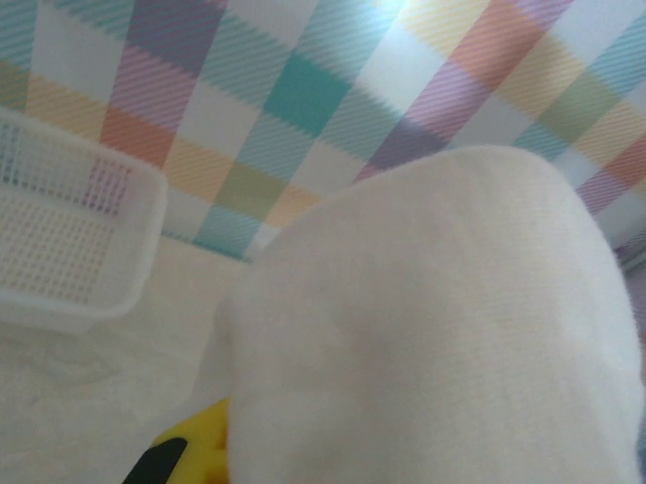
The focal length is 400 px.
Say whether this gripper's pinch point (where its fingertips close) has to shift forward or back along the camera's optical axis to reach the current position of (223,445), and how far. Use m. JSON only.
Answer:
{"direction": "back", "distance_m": 0.031}

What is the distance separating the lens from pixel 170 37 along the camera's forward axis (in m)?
0.455

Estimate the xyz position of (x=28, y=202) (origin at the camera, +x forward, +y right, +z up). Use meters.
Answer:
(0.530, -0.390, 0.056)

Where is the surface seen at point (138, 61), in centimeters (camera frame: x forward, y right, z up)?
(47.0, -21.4, 21.9)

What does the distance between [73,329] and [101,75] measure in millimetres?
303

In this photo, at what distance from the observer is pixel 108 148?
0.538 m

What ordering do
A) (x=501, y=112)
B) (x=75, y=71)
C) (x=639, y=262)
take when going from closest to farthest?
(x=75, y=71)
(x=501, y=112)
(x=639, y=262)

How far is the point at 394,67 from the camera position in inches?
19.69

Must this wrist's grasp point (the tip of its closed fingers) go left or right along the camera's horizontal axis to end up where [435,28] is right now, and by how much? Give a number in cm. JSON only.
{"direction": "right", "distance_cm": 14.1}

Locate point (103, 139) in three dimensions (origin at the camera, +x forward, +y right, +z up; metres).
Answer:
(0.533, -0.290, 0.141)

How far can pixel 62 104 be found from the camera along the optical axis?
497mm

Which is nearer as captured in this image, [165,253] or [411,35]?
[411,35]

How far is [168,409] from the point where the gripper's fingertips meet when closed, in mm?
432

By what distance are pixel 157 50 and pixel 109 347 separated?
14.03 inches

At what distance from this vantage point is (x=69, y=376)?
42.4 cm

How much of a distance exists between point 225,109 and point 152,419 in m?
0.388

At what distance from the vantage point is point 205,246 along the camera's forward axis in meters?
0.679

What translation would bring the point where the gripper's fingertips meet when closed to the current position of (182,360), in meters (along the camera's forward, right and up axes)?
(0.412, -0.173, -0.115)

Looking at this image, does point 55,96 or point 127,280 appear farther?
point 55,96

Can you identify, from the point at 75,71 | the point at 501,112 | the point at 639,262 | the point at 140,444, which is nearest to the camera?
the point at 140,444

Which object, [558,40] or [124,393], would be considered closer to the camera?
[124,393]

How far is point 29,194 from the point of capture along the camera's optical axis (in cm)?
53.7

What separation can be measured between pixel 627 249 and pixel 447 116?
0.525 meters

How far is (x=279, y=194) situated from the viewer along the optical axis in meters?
0.621

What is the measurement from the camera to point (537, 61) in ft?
1.669

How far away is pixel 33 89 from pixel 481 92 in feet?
1.882

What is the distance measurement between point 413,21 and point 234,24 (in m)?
0.209
